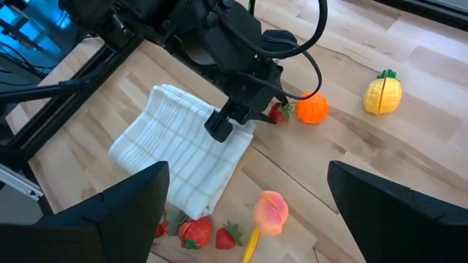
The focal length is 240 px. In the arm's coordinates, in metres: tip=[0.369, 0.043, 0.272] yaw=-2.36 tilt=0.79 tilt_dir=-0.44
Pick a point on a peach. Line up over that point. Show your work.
Peach: at (270, 209)
Spot straight below the gripper: (300, 208)
Error right in the image ≈ -0.038 m
Error up in the image ≈ -0.003 m
Image right, in the arm's axes = (cos(yaw), sin(yaw)) = (cos(-2.36), sin(-2.36)) = (-0.710, -0.704)
Image up, in the arm's axes = (-sin(yaw), cos(yaw)) = (0.704, -0.710)
Move = error right × image right + error up × image up = -0.038 × (-0.710, -0.704) + (-0.003) × (0.704, -0.710) = (0.025, 0.029) m
New position = tip + move = (0.369, 0.043) + (0.025, 0.029) = (0.394, 0.072) m
Distance to move = √(0.025² + 0.029²) = 0.038 m
Lined up before moving (within 0.02 m)? 0.038 ≥ 0.02, so no
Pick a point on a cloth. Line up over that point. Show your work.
Cloth: at (166, 136)
Spot straight below the gripper: (300, 208)
Error right in the image ≈ -0.229 m
Error up in the image ≈ 0.130 m
Image right, in the arm's axes = (cos(yaw), sin(yaw)) = (cos(-2.36), sin(-2.36)) = (-0.710, -0.704)
Image up, in the arm's axes = (-sin(yaw), cos(yaw)) = (0.704, -0.710)
Move = error right × image right + error up × image up = -0.229 × (-0.710, -0.704) + 0.130 × (0.704, -0.710) = (0.254, 0.069) m
New position = tip + move = (0.369, 0.043) + (0.254, 0.069) = (0.623, 0.112) m
Distance to move = √(0.254² + 0.069²) = 0.263 m
Lined up before moving (within 0.02 m)? 0.263 ≥ 0.02, so no
